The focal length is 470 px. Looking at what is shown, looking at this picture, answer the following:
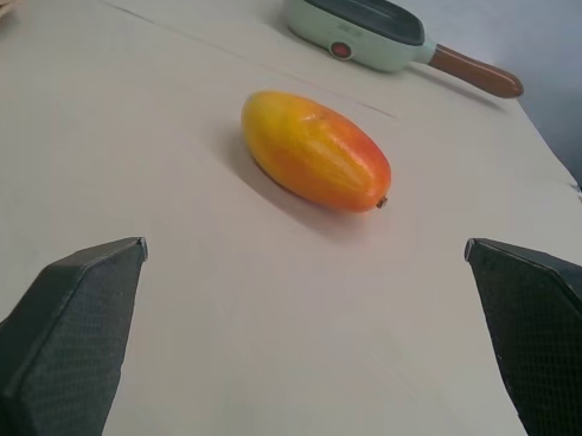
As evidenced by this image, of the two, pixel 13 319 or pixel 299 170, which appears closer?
pixel 13 319

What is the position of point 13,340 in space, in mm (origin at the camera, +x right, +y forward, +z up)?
(-36, 59, -16)

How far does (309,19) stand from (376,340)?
15.95 inches

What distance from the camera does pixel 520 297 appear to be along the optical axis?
8.1 centimetres

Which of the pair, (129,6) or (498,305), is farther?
(129,6)

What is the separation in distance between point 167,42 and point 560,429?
0.407 meters

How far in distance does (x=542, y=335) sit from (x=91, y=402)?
72 mm

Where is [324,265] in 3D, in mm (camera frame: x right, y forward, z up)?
(17, 249, -26)

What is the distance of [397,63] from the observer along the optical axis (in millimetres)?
541

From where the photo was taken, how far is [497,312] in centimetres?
9.0

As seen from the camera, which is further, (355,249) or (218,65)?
(218,65)

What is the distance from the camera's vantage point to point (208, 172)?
281 millimetres

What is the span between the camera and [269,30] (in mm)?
525

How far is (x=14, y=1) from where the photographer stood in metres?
0.302

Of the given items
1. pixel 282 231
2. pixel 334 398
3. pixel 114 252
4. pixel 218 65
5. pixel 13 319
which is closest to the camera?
pixel 13 319

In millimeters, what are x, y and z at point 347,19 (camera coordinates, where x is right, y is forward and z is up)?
(60, 504, 212)

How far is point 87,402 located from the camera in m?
0.070

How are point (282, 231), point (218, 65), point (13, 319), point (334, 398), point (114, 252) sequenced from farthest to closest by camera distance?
point (218, 65) > point (282, 231) > point (334, 398) > point (114, 252) > point (13, 319)

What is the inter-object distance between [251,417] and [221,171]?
0.523 feet

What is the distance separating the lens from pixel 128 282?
9.1cm

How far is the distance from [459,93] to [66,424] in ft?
2.083

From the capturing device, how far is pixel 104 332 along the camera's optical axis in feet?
0.255

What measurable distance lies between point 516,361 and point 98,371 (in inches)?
2.80
